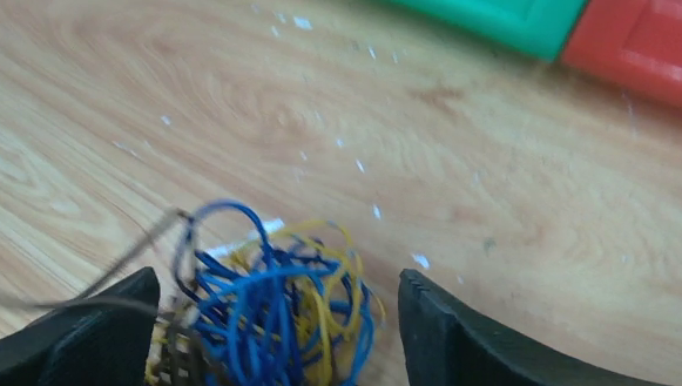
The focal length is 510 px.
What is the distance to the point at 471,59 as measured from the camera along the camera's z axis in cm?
22.2

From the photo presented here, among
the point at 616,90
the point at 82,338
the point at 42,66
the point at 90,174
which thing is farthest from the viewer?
the point at 42,66

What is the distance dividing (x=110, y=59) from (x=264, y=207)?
12.0cm

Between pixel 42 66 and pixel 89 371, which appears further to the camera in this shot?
pixel 42 66

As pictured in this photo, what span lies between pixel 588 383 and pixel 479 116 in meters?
0.155

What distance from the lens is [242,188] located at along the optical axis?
0.216 meters

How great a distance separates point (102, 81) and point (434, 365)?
0.217 m

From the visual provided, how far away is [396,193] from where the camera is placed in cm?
20.5

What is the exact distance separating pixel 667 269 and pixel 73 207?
9.51 inches

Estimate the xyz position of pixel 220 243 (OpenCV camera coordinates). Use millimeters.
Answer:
(-51, 21, 208)

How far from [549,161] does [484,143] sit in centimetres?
2.5

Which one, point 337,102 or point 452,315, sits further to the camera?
point 337,102

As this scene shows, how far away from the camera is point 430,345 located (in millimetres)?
114

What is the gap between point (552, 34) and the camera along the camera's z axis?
7.18 inches

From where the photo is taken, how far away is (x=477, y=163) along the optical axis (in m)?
0.205

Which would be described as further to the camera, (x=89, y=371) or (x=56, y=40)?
(x=56, y=40)

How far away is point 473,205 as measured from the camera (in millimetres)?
199

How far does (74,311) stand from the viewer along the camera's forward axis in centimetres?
10.2

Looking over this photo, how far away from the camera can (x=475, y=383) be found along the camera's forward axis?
8.6cm

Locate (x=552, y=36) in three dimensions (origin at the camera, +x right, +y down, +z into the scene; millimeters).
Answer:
(73, -54, 183)

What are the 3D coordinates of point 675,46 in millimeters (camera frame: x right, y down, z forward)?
(104, -46, 169)

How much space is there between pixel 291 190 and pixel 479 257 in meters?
0.079

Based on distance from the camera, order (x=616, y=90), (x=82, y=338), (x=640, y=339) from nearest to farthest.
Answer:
(x=82, y=338) → (x=640, y=339) → (x=616, y=90)
